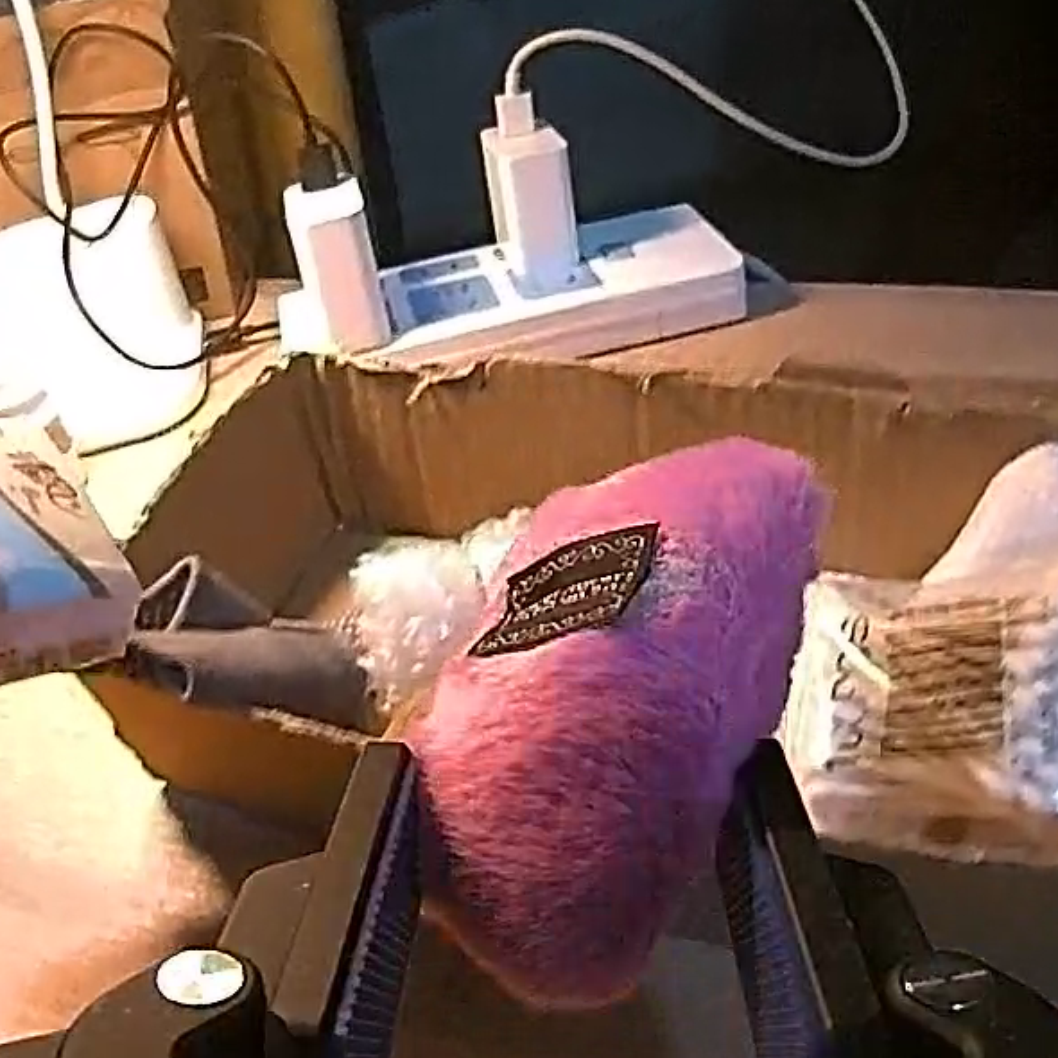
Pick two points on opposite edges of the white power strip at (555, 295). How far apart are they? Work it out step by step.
Actual size ≈ 14.5 cm
Edge pixels: (392, 331), (741, 255)
Apparent size = √((741 − 392)² + (331 − 255)²) = 357 px
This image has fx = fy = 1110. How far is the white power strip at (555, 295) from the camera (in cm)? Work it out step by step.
Depth = focal length × actual size / apparent size = 1110 × 14.5 / 357 = 45.1 cm
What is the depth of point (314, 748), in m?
0.219
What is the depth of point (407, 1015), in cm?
22.7
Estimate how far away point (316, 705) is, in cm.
23.9
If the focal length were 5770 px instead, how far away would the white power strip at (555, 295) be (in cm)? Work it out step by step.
Depth = focal length × actual size / apparent size = 5770 × 14.5 / 357 = 234.4 cm
